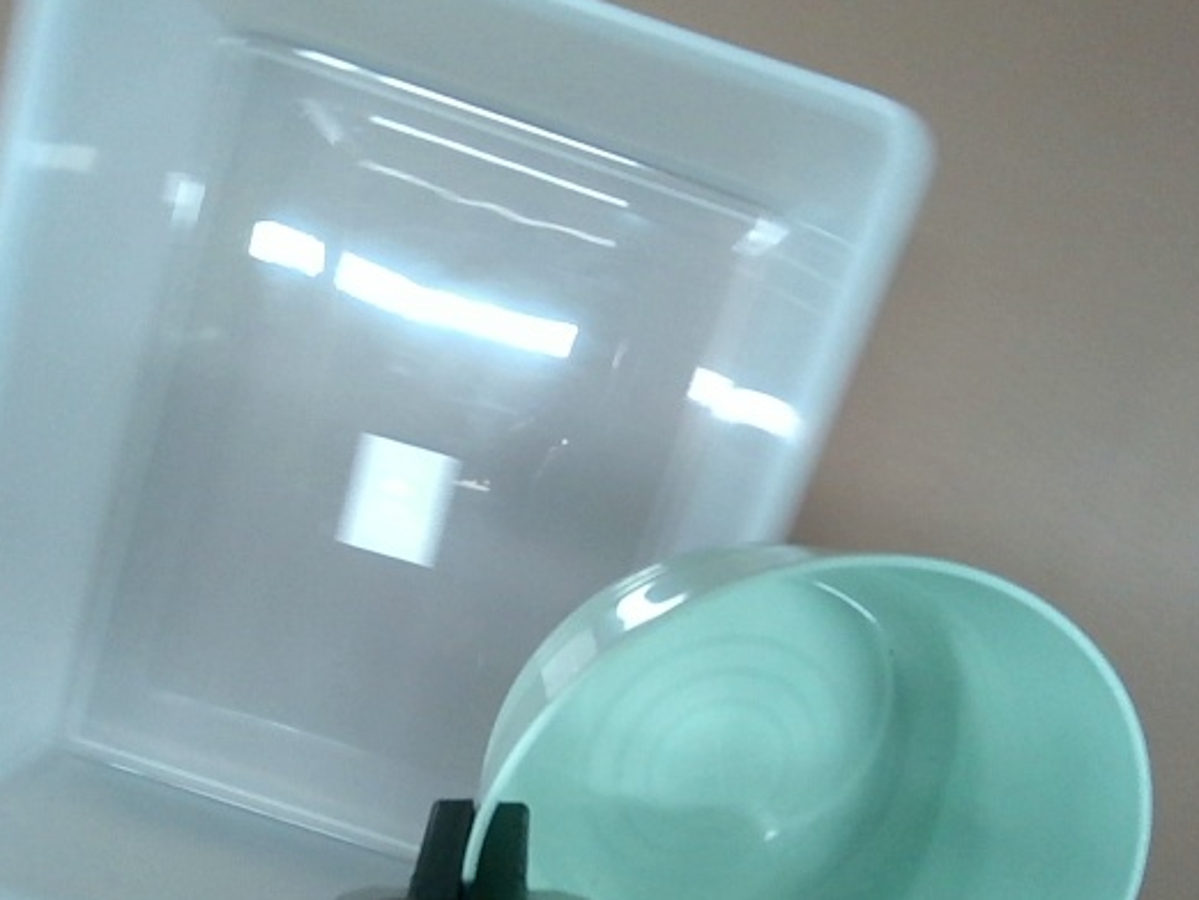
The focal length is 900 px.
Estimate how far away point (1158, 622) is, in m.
0.359
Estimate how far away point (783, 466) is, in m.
0.282
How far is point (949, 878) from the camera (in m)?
0.190
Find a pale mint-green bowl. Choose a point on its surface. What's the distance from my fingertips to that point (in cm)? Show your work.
Where the fingertips would meet: pixel (478, 885), depth ≈ 16.4 cm
Pale mint-green bowl: pixel (861, 767), depth ≈ 20.7 cm
Forward = object depth - fingertip depth = 20.7 - 16.4 = 4.3 cm
Right of the fingertips ≈ 8.7 cm
Down from the fingertips ≈ -1.1 cm
Distance = √(forward² + right² + down²) = √(4.3² + 8.7² + (-1.1)²) = 9.8 cm
